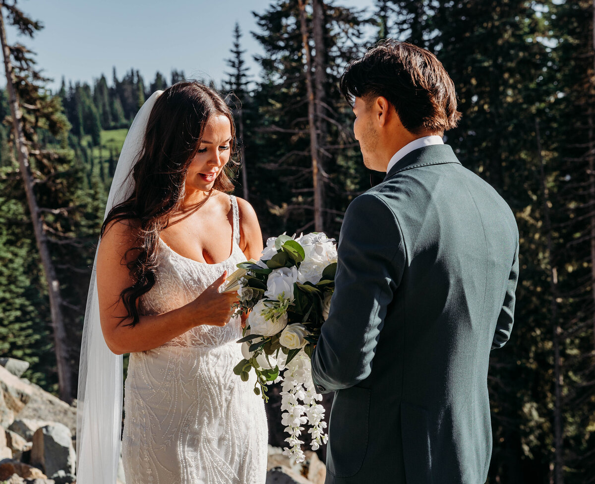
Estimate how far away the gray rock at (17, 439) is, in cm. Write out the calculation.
Edges: (5, 432), (31, 448)
Actual size ~ 37.0 cm
Apparent size = sqrt((31 - 5)**2 + (448 - 432)**2) = 31 px
Focal length ~ 480 px
Distance = focal length * actual size / apparent size = 480 * 37.0 / 31 = 572.9 cm
